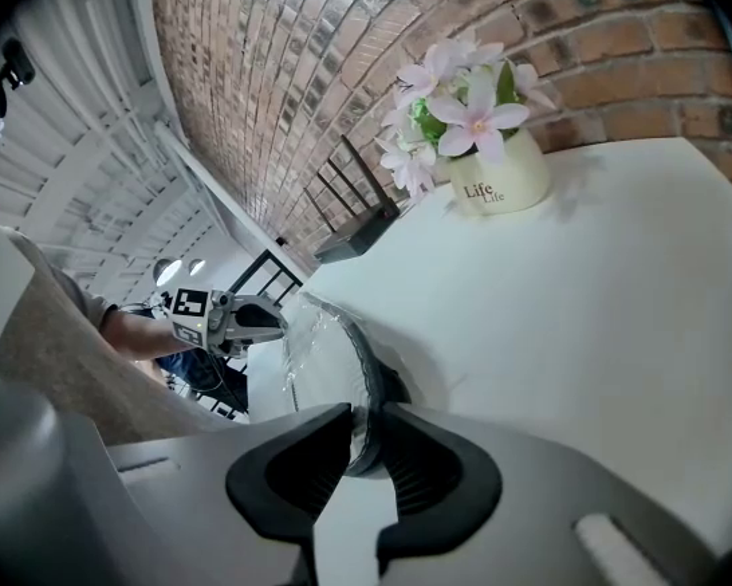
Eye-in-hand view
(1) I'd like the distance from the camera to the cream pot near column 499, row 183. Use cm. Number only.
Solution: 18.2
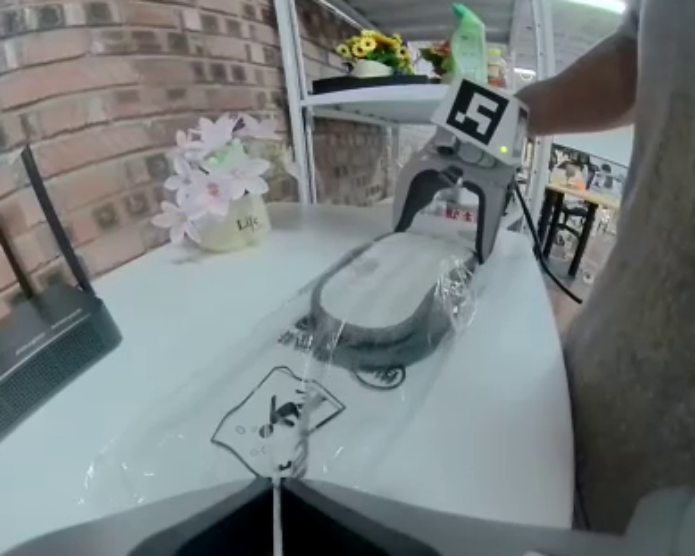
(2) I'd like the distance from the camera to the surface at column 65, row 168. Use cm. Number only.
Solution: 27.2
